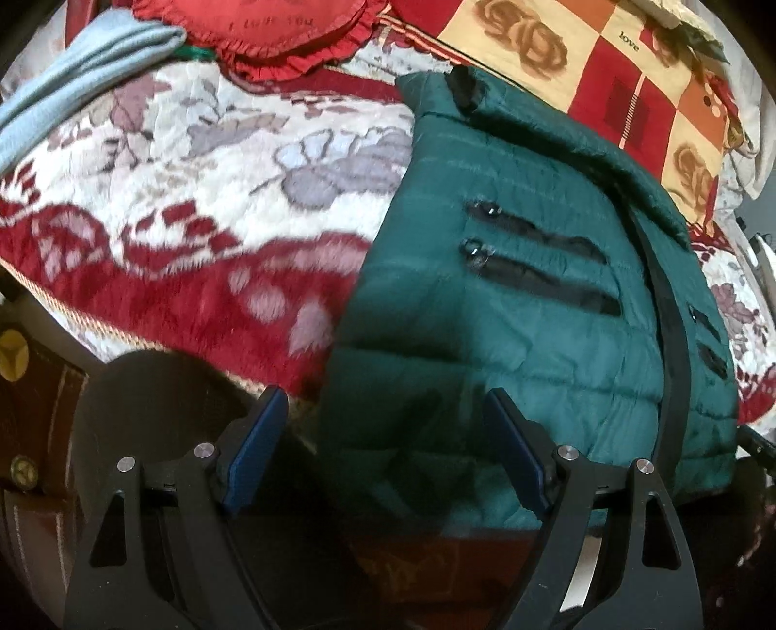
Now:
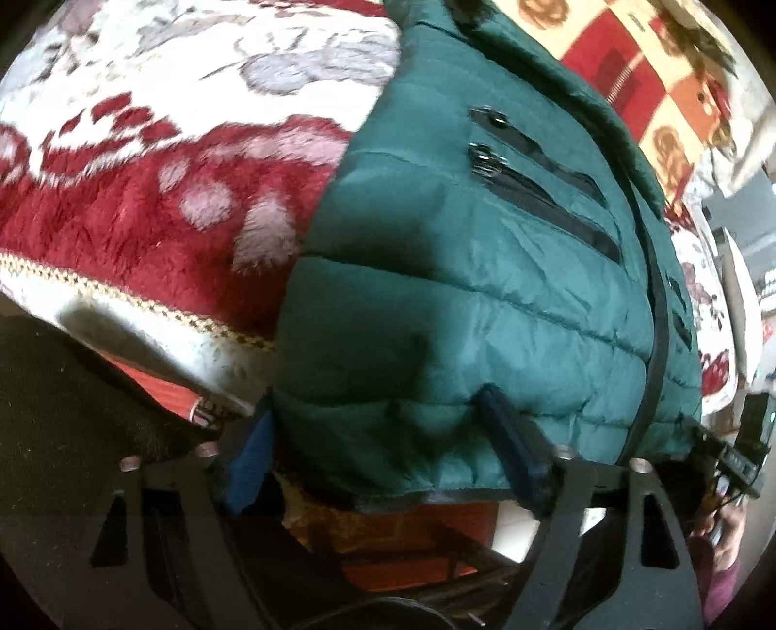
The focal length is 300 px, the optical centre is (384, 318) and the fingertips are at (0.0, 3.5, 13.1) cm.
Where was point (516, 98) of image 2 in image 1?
[513, 176]
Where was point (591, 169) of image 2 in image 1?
[591, 228]
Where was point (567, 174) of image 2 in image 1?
[561, 242]
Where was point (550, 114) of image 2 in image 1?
[550, 181]
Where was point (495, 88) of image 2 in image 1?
[493, 171]
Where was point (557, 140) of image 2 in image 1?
[555, 207]
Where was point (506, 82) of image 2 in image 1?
[504, 161]
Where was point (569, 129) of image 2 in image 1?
[571, 190]
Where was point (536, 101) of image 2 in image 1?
[536, 171]
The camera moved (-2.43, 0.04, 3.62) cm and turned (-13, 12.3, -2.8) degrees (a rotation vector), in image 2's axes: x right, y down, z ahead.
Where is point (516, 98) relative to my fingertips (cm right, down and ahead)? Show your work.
Match in image 1: (513, 176)
Lens distortion: too large to triangulate
Depth ≈ 14.5 cm
Right of the camera ≈ 8.8 cm
Down from the camera ≈ -14.6 cm
Offset = (right, down, depth) - fingertips = (8.8, -14.6, 14.5) - (0.0, 3.5, 13.1) = (8.8, -18.1, 1.4) cm
Would the fingertips close on that exact spot? no
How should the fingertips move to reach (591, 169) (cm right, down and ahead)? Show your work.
Match in image 1: (591, 228)
Lens distortion: too large to triangulate
Depth ≈ 15.4 cm
Right of the camera ≈ 14.6 cm
Down from the camera ≈ -10.4 cm
Offset = (right, down, depth) - fingertips = (14.6, -10.4, 15.4) - (0.0, 3.5, 13.1) = (14.6, -13.9, 2.3) cm
Would the fingertips close on that exact spot? no
